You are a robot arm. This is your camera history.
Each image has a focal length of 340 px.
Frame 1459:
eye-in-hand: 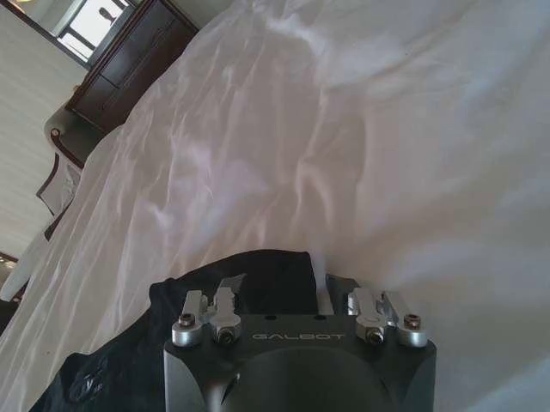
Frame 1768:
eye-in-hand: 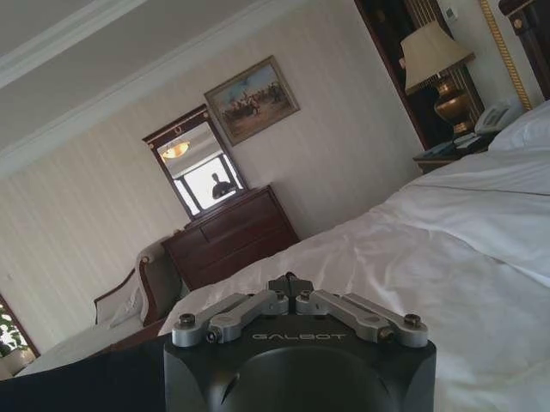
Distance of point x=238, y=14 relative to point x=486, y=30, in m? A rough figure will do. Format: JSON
{"estimate_m": 2.28}
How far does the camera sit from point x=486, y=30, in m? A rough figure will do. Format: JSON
{"estimate_m": 1.89}
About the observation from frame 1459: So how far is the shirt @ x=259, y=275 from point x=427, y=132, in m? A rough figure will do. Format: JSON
{"estimate_m": 0.15}
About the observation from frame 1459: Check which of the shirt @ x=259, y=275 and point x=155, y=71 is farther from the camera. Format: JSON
{"estimate": "point x=155, y=71"}
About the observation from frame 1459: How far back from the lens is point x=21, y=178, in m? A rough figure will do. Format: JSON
{"estimate_m": 3.33}
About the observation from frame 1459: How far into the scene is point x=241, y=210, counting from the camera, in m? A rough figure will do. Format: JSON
{"estimate_m": 0.33}
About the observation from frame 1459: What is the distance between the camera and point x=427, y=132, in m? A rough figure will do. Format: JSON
{"estimate_m": 0.21}
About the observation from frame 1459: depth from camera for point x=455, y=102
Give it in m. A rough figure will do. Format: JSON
{"estimate_m": 0.20}
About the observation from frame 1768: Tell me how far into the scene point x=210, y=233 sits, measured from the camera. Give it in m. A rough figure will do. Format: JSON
{"estimate_m": 3.13}
